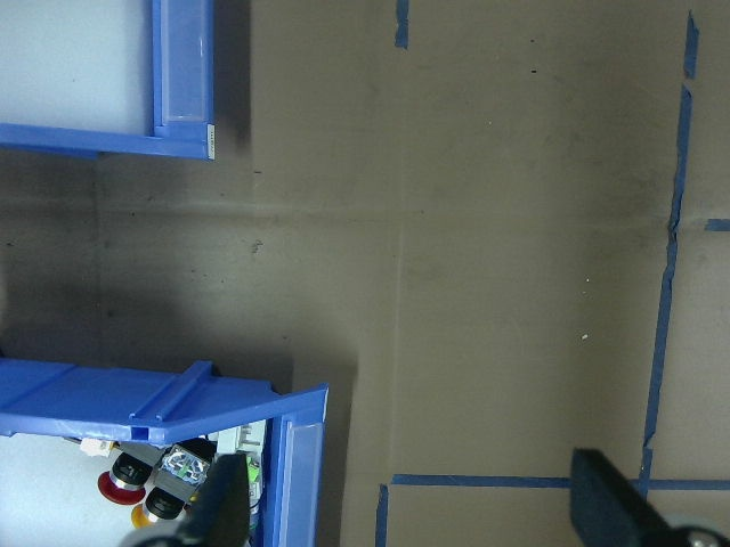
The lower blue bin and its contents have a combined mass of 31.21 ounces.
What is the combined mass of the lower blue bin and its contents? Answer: 31.21 ounces
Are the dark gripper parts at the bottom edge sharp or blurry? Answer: Blurry
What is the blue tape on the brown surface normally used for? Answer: Marking or masking areas
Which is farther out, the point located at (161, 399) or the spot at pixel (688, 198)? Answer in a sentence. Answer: From the camera's viewpoint, the farther of the point located at (161, 399) and the spot at pixel (688, 198) is the spot at pixel (688, 198).
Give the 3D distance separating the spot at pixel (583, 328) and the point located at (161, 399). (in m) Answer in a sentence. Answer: The distance separating the spot at pixel (583, 328) and the point located at (161, 399) is roughly 0.346 m.
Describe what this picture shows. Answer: A gripper camera looks down on a brown surface marked with strips of blue tape, with two blue-framed bins on the left, the lower one holding electronic parts and a red and a yellow button.
